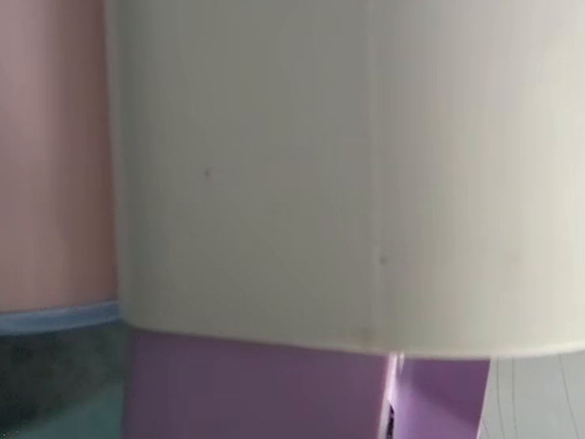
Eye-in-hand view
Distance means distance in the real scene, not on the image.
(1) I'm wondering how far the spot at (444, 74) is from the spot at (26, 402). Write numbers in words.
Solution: Nine inches
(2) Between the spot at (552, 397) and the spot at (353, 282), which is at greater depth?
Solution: The spot at (552, 397)
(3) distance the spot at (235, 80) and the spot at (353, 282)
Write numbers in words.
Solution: One inch
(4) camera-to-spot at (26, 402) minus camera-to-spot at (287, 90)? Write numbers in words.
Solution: Seven inches
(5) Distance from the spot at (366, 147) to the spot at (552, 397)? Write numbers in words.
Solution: Twenty-nine inches
